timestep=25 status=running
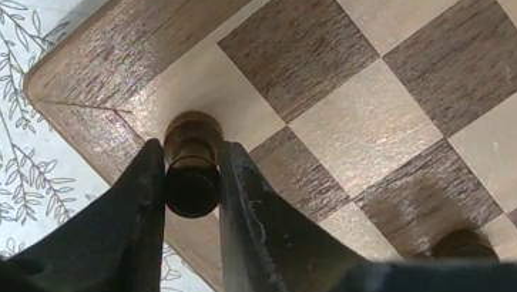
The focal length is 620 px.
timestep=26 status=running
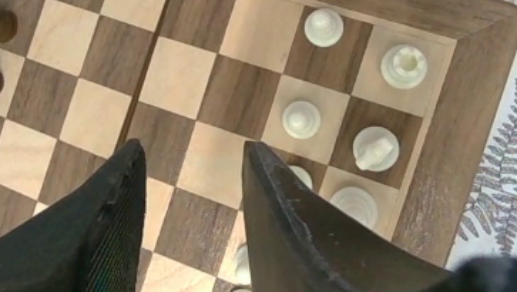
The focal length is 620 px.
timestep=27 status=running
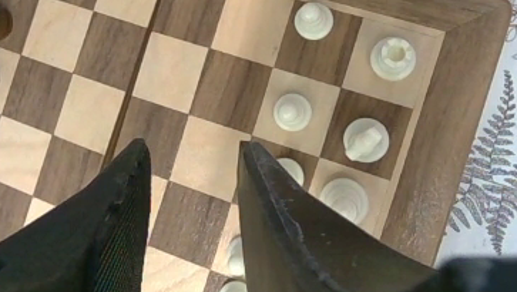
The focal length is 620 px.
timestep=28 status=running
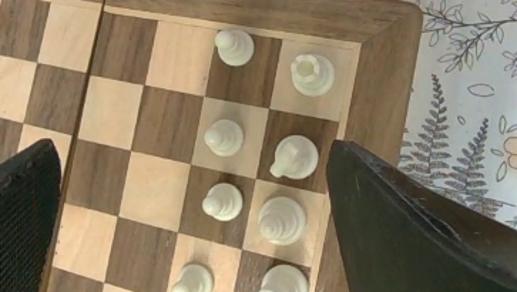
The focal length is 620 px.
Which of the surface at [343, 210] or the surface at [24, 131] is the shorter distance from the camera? surface at [343, 210]
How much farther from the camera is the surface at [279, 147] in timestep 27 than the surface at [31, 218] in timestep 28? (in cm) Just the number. 14.4
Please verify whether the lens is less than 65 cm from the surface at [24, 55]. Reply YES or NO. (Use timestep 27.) YES
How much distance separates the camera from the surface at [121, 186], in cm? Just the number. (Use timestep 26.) 10.9
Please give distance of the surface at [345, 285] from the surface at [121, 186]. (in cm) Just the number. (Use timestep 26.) 5.3
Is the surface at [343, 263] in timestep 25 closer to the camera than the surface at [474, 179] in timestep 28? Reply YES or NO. YES
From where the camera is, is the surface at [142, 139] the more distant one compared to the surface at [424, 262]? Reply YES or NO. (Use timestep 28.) YES
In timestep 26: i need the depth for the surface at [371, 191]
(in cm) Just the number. 25.9
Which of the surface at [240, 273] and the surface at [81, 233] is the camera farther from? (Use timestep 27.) surface at [240, 273]
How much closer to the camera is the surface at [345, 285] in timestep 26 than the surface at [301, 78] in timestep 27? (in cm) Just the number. 19.6
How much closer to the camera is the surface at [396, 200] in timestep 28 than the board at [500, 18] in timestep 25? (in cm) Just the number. 5.3
